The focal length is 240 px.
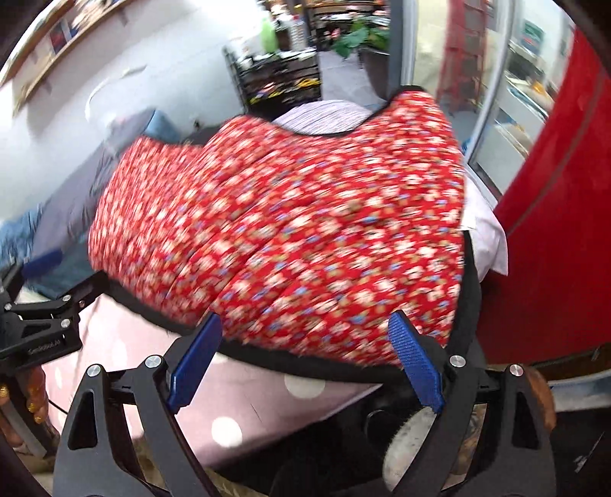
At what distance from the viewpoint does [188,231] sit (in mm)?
183

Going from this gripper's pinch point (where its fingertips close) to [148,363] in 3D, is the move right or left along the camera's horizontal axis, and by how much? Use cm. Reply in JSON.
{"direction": "left", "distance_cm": 5.8}

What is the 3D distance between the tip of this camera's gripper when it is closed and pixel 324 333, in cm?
5.2

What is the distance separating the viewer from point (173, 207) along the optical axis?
19.9cm

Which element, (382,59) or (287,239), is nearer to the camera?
(287,239)

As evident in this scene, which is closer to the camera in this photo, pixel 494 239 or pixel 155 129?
pixel 494 239

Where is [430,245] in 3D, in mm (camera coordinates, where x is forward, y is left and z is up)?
(164, -99, 2)

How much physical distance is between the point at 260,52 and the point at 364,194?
101.8 centimetres

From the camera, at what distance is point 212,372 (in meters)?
0.396

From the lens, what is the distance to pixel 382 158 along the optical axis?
0.645 feet

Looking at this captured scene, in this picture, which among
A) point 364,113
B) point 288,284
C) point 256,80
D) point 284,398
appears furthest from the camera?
point 256,80

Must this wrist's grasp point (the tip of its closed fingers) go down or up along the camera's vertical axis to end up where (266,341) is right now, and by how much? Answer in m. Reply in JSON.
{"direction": "down", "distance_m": 0.039}

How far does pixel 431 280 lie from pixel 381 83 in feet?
8.070

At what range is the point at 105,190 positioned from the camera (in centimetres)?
25.9

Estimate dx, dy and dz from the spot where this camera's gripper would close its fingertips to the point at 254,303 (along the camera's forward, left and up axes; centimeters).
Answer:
(4.2, 3.8, -0.5)

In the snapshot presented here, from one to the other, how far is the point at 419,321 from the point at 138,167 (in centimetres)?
39.3

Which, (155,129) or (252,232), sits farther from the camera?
(155,129)

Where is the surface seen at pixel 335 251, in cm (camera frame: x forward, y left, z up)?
(17.2, -2.4, -0.2)

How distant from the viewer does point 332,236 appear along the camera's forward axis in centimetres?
17.5

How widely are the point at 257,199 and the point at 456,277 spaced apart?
0.175 m

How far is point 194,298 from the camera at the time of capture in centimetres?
17.7

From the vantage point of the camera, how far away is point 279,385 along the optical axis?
1.213 feet

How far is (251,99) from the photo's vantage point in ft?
2.652

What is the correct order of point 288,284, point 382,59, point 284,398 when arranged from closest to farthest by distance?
point 288,284 → point 284,398 → point 382,59

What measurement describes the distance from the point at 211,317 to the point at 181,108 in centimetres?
180.3

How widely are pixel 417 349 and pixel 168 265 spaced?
0.636ft

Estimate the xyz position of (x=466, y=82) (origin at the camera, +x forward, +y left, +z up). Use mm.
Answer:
(1362, -1532, 1560)
